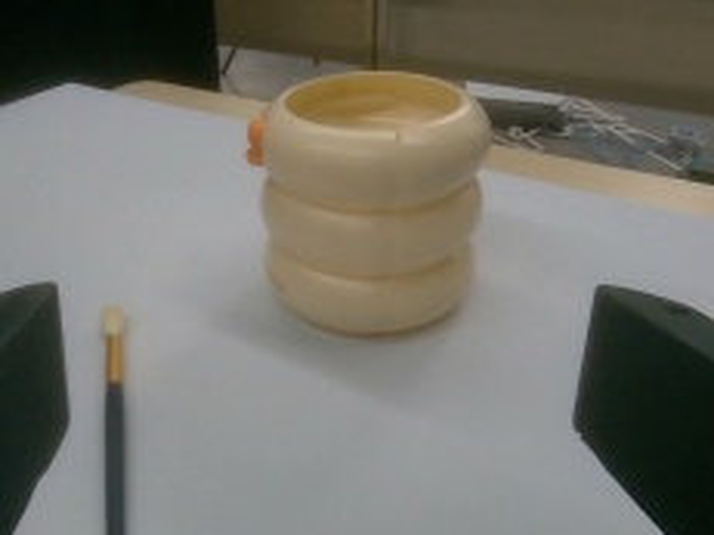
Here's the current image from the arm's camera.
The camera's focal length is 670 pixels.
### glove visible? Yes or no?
No

### Is a brush visible? Yes or no?
Yes

### Roughly how far is the surface at (88, 211) from the cup located at (375, 202) in the actual scene? Report lengths in cm.
23.9 cm

